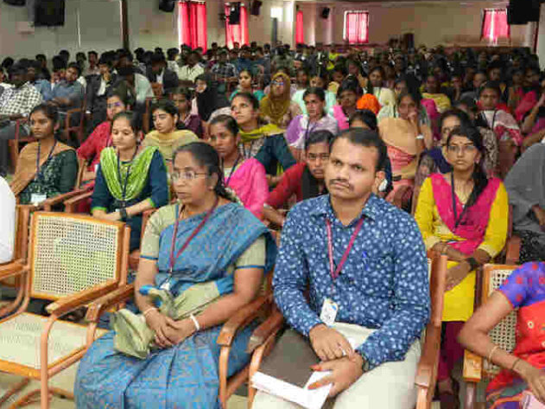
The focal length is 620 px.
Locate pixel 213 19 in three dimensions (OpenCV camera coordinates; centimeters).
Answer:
(-167, -526, 1750)

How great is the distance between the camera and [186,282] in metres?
2.27

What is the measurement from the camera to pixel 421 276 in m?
1.99

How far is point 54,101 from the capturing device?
23.1 feet

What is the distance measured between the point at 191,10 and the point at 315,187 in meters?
14.0

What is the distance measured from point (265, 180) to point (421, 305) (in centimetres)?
150

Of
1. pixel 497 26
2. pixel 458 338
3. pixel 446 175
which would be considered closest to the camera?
pixel 458 338

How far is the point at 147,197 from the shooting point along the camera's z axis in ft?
11.2

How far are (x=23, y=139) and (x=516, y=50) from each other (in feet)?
50.7

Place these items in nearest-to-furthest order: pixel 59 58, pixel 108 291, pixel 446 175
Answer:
1. pixel 108 291
2. pixel 446 175
3. pixel 59 58

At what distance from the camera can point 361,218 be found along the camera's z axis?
80.2 inches

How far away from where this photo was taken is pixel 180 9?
15619mm

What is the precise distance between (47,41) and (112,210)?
29.7 ft

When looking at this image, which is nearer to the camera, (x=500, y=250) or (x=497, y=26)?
(x=500, y=250)

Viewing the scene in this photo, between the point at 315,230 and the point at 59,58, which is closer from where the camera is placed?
the point at 315,230

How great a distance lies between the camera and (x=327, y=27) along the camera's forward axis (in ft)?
92.3

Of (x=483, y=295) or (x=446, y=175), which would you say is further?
(x=446, y=175)

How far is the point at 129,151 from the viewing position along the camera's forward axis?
3.37m

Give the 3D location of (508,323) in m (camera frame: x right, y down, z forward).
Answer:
(0.77, 0.39, 2.14)

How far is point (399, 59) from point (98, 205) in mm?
7763

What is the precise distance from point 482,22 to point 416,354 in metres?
28.7

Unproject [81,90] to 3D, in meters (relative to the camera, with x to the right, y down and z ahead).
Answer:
(-2.42, -1.44, 7.69)

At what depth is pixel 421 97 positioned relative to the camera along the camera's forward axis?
572 centimetres
